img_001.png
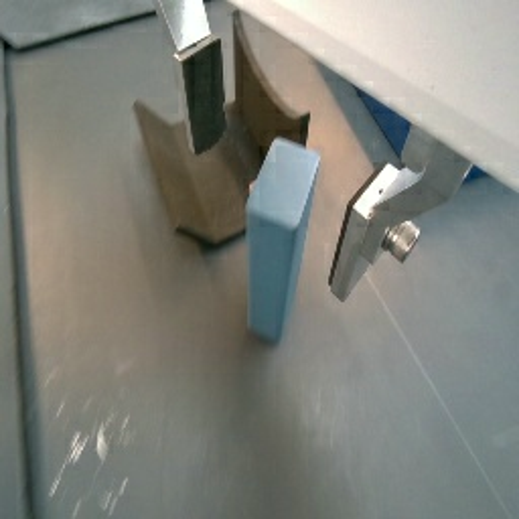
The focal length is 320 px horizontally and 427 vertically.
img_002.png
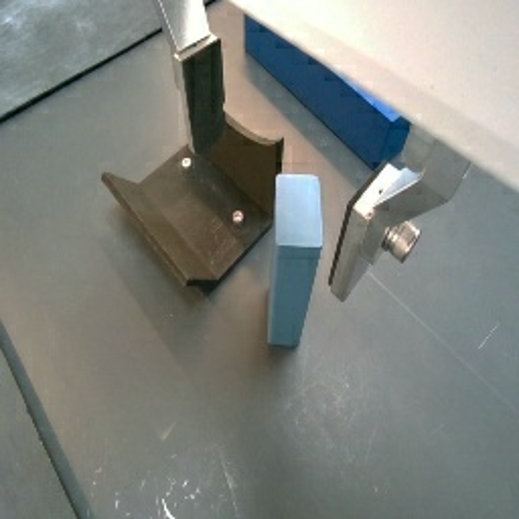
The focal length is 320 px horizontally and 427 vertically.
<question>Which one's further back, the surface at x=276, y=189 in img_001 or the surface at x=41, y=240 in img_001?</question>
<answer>the surface at x=41, y=240 in img_001</answer>
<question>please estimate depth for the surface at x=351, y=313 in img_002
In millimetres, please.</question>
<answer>around 263 mm</answer>
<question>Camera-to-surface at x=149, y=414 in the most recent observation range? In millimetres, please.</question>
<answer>around 228 mm</answer>
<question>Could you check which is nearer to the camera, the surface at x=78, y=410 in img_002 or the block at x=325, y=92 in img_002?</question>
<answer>the surface at x=78, y=410 in img_002</answer>
